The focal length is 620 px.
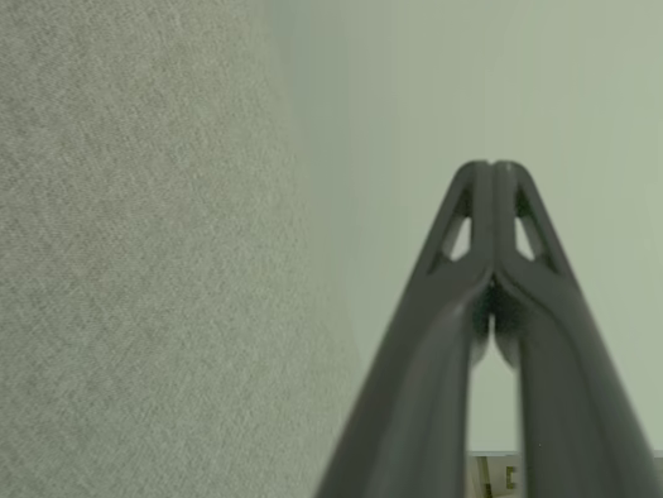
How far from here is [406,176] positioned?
2.627 feet

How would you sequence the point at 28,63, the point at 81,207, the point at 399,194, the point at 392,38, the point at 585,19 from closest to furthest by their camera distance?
1. the point at 28,63
2. the point at 81,207
3. the point at 585,19
4. the point at 392,38
5. the point at 399,194

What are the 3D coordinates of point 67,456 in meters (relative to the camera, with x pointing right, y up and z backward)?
(-0.081, -0.064, -0.227)

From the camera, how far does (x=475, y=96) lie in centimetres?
69.7

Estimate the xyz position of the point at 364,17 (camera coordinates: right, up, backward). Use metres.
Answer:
(0.032, 0.256, -0.665)

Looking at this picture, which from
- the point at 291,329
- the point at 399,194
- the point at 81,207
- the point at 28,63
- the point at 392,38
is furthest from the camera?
the point at 399,194

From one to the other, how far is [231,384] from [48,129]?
163 millimetres

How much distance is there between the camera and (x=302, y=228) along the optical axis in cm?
41.9

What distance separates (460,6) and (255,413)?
0.471 metres

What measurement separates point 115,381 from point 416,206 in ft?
2.033

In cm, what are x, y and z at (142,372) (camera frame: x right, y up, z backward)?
(-6.9, -4.5, -26.1)

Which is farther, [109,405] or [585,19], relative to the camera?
[585,19]

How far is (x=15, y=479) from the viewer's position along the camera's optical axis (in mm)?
209

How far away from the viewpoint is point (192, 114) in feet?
0.936

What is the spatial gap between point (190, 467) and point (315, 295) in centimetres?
17.1

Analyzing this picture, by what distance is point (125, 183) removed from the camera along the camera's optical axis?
0.804 feet

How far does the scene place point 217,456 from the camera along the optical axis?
12.54 inches

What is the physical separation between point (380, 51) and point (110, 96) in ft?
1.646

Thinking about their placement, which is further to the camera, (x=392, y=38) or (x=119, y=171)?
(x=392, y=38)

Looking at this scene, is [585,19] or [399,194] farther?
[399,194]

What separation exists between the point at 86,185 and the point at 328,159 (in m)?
0.594

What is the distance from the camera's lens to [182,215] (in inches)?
11.08

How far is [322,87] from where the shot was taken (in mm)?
740
